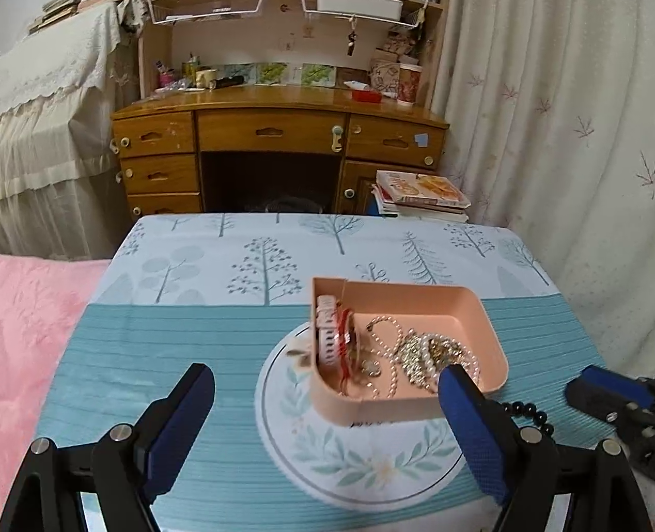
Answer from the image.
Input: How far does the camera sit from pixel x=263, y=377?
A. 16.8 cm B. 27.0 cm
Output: B
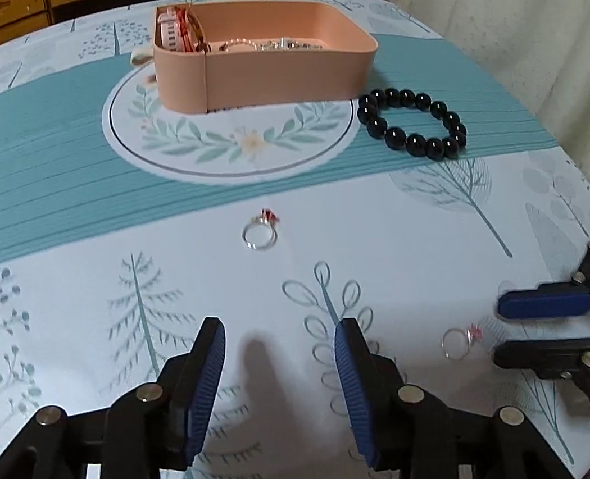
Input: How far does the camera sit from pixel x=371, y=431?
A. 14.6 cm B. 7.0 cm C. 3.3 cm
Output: B
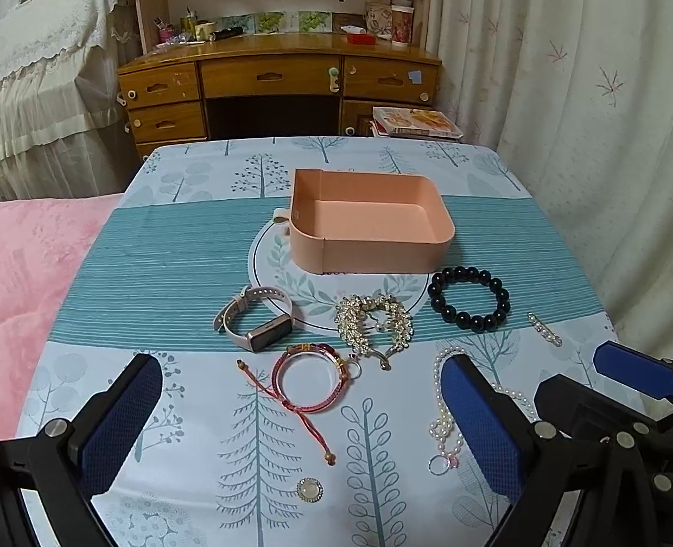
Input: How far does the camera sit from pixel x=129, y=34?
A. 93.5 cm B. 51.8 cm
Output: A
